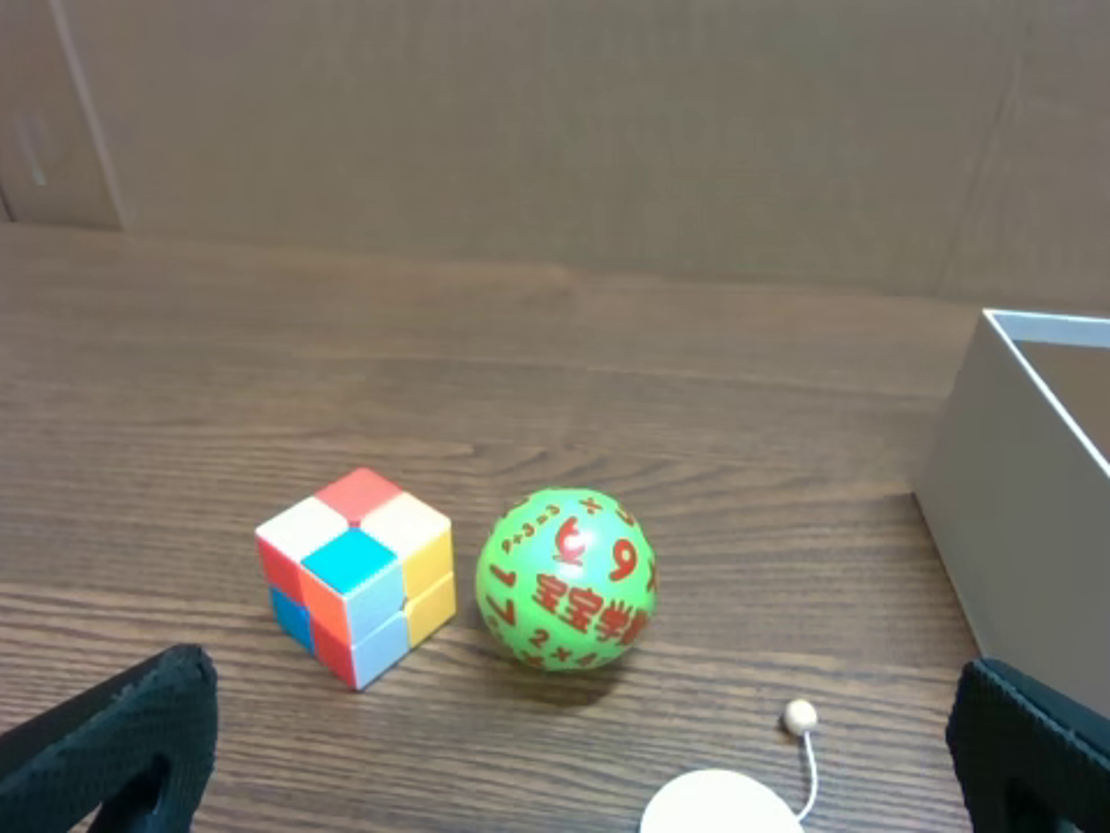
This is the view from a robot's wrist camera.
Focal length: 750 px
How broad is the multicoloured cube (centimetres)? Leave out the unit. -> 7.2
